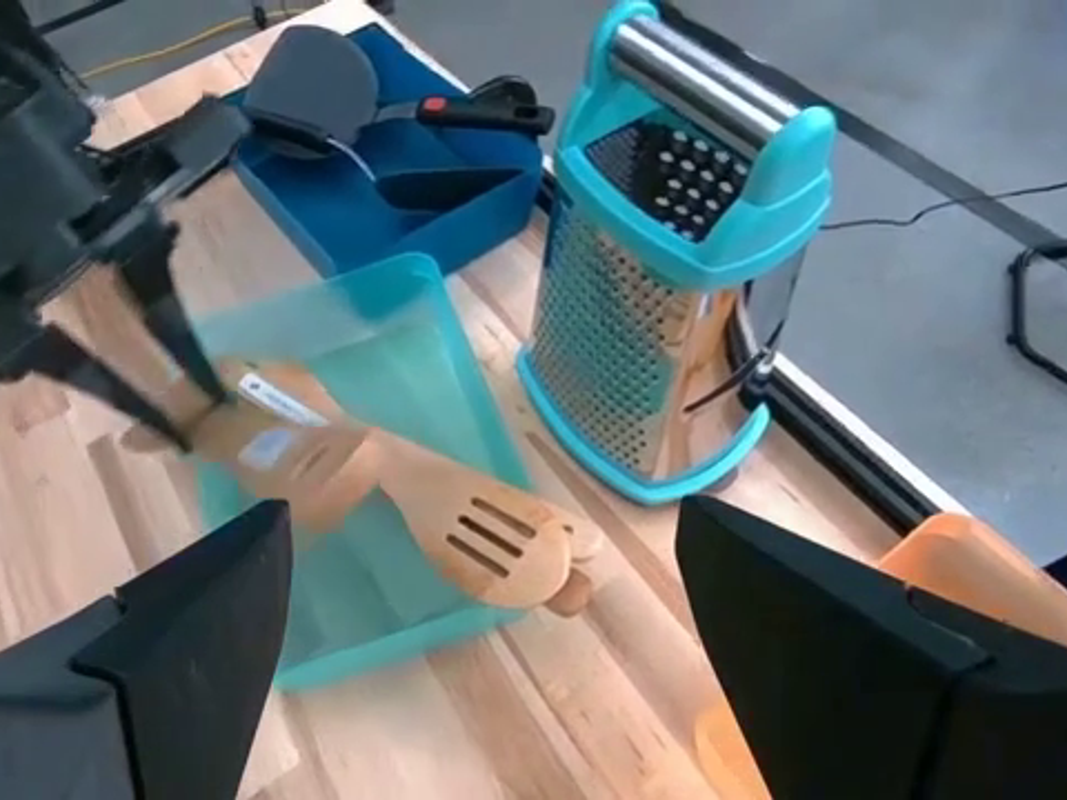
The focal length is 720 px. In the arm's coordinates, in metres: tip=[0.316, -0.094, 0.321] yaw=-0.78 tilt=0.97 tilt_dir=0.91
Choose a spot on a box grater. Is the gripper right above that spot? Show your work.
Box grater: at (690, 156)
Spot straight below the gripper: (557, 785)
Error right in the picture ≈ 0.100 m
Error up in the picture ≈ 0.269 m
Picture right, in the arm's axes = (cos(yaw), sin(yaw)) = (cos(-0.78), sin(-0.78)) = (0.711, -0.703)
Picture up, in the arm's axes = (-sin(yaw), cos(yaw)) = (0.703, 0.711)
Move = error right × picture right + error up × picture up = 0.100 × (0.711, -0.703) + 0.269 × (0.703, 0.711) = (0.260, 0.121) m
Goal = tip + move = (0.316, -0.094) + (0.260, 0.121) = (0.576, 0.027) m
Distance to move = √(0.260² + 0.121²) = 0.287 m
Lined up (within 0.02 m)? 0.287 ≥ 0.02, so no
